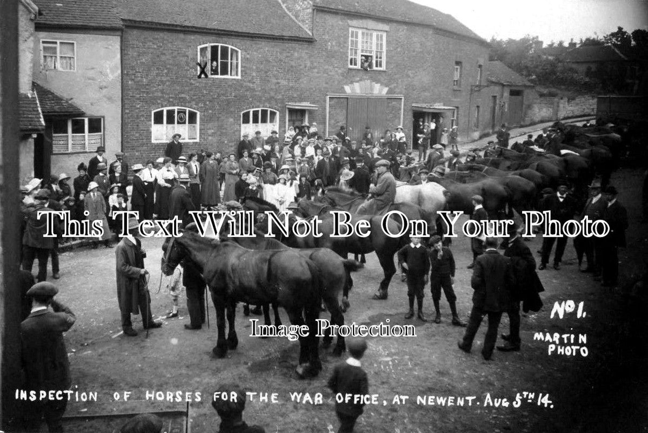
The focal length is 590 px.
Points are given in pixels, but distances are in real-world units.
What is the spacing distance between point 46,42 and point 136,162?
393cm

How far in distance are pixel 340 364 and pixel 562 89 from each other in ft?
26.3

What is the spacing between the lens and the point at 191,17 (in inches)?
704

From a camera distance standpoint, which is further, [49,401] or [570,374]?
[570,374]

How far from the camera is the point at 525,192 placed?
41.1ft

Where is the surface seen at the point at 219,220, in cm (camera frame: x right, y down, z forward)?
(-149, 6, 835)

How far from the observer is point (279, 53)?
20031 millimetres

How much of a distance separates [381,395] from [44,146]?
40.7 ft

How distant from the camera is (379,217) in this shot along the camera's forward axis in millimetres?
9742

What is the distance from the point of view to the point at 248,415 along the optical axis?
241 inches

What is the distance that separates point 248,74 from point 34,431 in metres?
15.1

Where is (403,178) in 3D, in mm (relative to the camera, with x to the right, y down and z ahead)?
(2111, -998, 15641)

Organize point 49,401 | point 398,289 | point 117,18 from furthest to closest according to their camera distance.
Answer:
point 117,18, point 398,289, point 49,401

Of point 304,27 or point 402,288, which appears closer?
point 402,288

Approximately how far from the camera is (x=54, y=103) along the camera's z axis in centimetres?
1515

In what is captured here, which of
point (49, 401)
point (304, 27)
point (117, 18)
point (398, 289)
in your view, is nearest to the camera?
point (49, 401)

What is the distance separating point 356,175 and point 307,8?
797 cm

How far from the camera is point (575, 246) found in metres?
10.3

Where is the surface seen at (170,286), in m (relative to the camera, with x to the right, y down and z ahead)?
(-2.24, 1.02, 8.57)

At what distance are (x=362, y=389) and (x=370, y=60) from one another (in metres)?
18.3

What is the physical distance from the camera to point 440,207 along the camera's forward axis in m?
12.1

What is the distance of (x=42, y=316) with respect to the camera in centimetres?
553

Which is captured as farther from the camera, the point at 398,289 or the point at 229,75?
the point at 229,75
